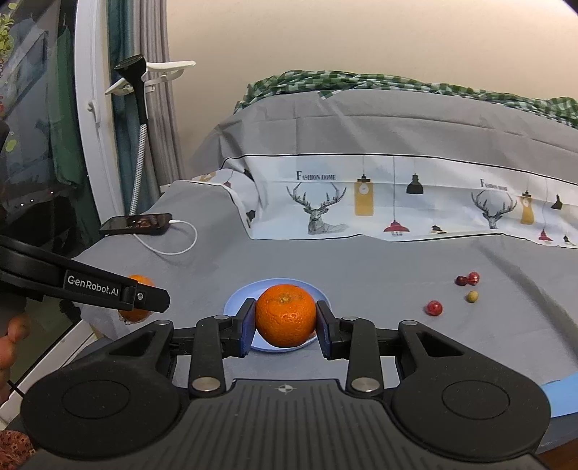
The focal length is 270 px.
more distant of pixel (104, 231) / pixel (108, 54): pixel (108, 54)
pixel (274, 273) distance from lens: 63 cm
dist pixel (125, 209) to pixel (124, 179): 13 cm
farther one between pixel (124, 179) and pixel (245, 246): pixel (124, 179)
Euclidean pixel (387, 269)–pixel (245, 246): 37 cm
range to pixel (125, 209): 102 cm
d(pixel (104, 231), pixel (274, 273)): 39 cm
